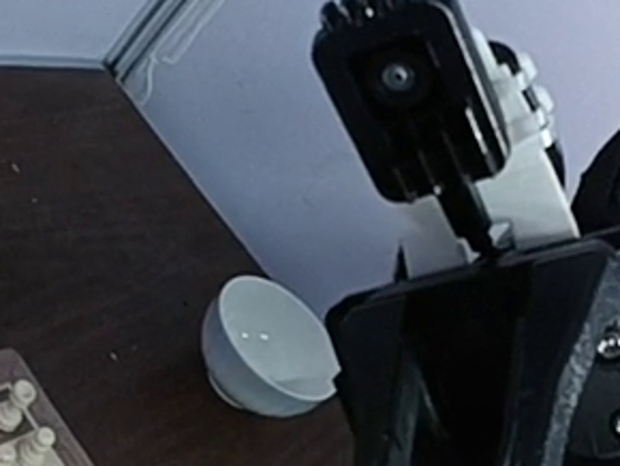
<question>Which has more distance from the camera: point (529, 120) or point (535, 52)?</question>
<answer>That's point (535, 52).</answer>
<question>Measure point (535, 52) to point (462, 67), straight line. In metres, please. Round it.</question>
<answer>~0.55 m</answer>
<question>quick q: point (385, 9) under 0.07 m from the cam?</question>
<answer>no</answer>
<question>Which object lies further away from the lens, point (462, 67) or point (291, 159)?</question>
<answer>Point (291, 159) is the more distant one.</answer>
